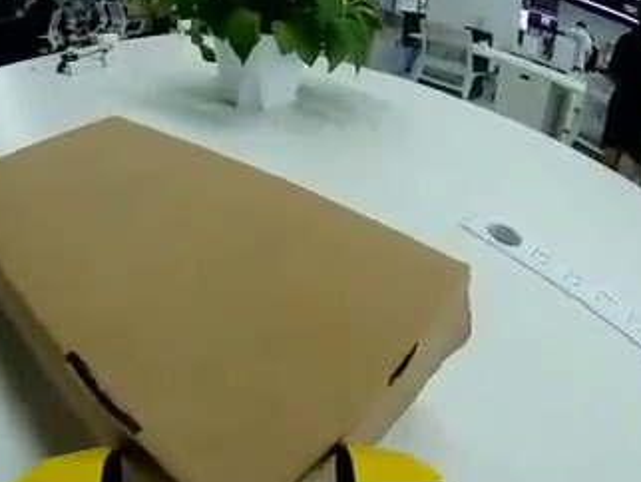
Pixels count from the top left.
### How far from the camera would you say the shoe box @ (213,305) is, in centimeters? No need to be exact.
It's roughly 14 cm from the lens.

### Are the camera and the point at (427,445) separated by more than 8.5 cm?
yes

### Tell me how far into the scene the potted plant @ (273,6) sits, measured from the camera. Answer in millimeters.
Around 540 mm.

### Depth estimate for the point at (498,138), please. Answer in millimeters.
The point at (498,138) sits about 728 mm away.

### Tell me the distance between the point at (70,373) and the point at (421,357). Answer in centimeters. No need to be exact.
approx 12 cm

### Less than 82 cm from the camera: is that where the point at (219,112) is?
yes

